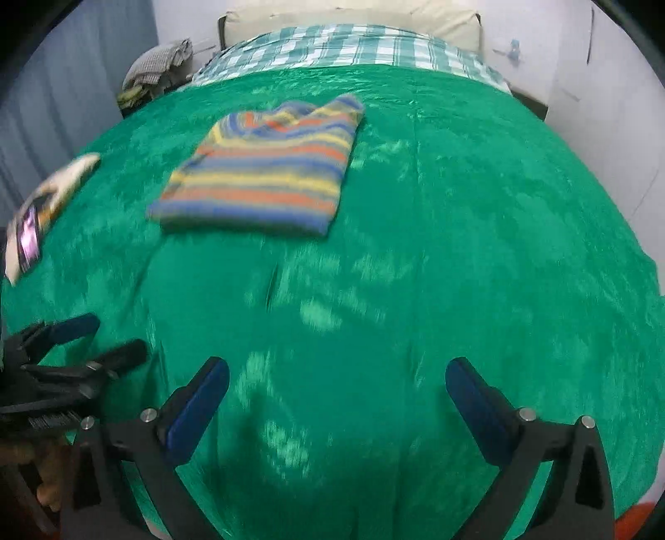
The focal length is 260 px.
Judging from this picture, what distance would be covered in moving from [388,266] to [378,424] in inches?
3.88

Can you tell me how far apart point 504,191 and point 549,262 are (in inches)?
3.63

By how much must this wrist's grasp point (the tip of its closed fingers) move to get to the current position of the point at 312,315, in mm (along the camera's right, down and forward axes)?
(-15, -19, 21)

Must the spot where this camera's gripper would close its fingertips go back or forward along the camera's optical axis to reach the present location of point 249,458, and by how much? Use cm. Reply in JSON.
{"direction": "back", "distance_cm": 2.2}

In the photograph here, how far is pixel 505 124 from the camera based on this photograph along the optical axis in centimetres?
33.1

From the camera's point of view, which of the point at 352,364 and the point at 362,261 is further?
the point at 362,261

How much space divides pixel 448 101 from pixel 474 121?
4.56 inches

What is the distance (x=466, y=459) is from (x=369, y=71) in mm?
840

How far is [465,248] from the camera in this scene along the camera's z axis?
17.6 centimetres

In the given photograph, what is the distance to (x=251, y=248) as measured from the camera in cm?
17.9

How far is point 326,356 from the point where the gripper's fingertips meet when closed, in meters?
0.01

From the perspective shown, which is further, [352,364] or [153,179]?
[153,179]

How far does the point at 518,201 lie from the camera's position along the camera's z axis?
0.21 meters

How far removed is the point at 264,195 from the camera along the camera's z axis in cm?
19.3

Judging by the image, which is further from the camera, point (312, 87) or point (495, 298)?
point (312, 87)

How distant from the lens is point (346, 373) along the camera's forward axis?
13.2 cm

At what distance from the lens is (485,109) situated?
1.222ft

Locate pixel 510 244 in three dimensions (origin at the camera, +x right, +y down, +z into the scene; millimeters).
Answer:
(146, -35, 178)

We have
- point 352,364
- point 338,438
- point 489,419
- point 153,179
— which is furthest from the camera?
point 153,179

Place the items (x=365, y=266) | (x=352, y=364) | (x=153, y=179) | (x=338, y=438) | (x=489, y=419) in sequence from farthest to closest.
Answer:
(x=153, y=179)
(x=365, y=266)
(x=352, y=364)
(x=338, y=438)
(x=489, y=419)

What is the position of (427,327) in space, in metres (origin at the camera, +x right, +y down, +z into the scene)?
(0.054, 0.024, 0.144)

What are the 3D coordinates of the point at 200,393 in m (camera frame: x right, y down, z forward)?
(-0.047, 0.037, 0.074)

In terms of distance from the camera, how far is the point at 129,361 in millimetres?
111

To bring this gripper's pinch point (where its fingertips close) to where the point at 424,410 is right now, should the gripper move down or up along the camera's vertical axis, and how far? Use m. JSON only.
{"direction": "down", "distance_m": 0.029}

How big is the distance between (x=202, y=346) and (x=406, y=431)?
12.7cm

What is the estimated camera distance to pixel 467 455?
0.10 m

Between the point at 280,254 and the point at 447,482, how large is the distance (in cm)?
17.7
